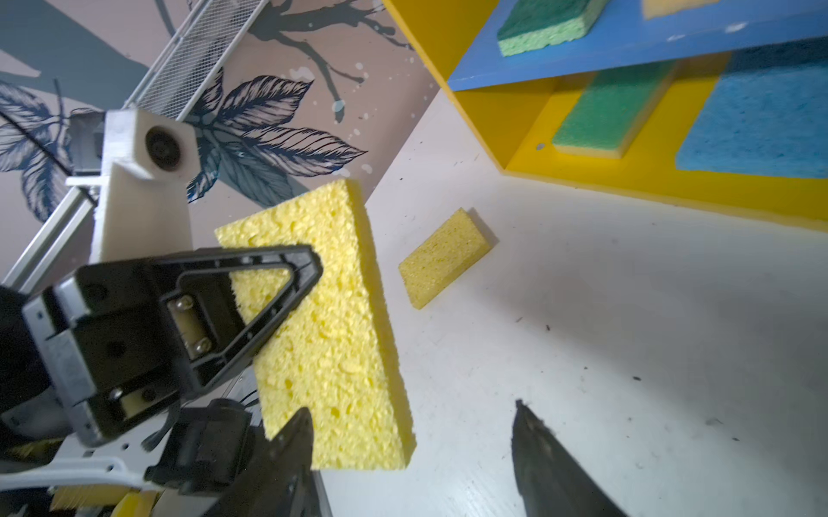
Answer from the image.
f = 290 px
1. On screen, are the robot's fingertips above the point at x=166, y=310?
nope
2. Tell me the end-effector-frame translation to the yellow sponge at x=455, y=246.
5.8 cm to the right, 6.9 cm down, 27.0 cm forward
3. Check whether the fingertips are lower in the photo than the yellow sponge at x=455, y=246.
yep
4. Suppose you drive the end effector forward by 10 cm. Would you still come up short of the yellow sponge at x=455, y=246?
yep
